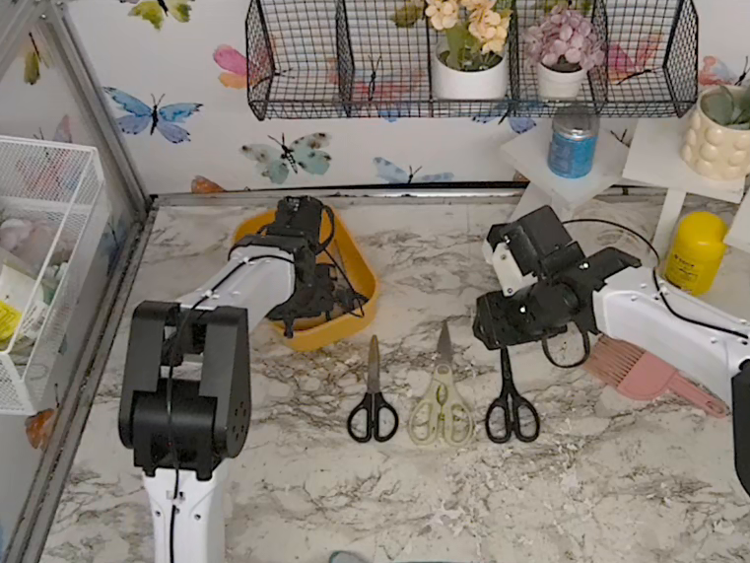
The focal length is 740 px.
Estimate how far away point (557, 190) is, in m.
1.035
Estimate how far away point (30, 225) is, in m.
0.776
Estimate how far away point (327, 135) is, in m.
1.198
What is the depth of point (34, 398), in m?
0.663
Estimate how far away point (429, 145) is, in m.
1.204
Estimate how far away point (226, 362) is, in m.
0.605
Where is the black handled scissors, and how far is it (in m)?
(375, 415), 0.983 m
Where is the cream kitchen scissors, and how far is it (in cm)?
(443, 410), 98.3 cm
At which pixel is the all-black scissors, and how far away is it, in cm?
(508, 416), 98.3 cm
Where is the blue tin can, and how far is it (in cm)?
(575, 134), 98.4 cm
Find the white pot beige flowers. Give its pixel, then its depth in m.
(471, 9), 0.821 m
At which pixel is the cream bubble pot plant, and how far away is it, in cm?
(723, 142), 89.1 cm
